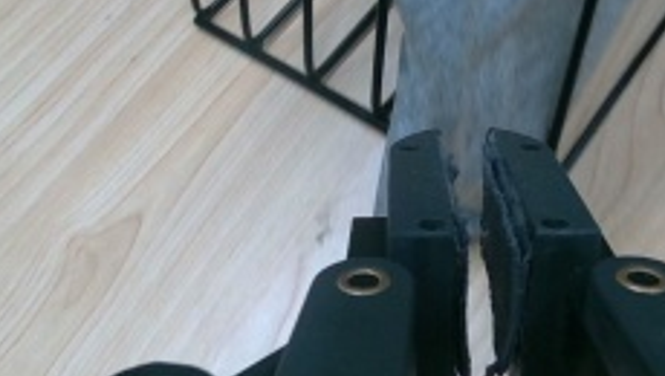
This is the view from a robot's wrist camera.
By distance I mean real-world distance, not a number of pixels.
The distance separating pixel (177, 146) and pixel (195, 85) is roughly 3cm.
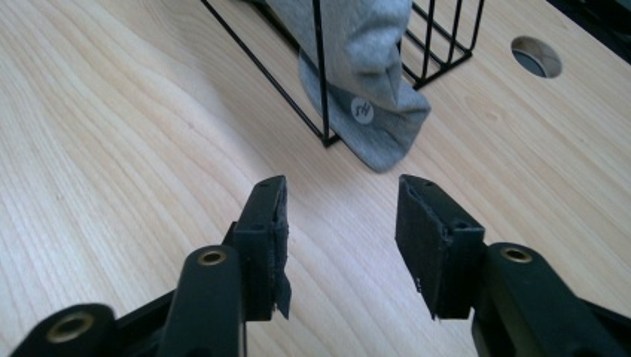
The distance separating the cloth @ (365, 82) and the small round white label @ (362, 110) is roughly 4cm.
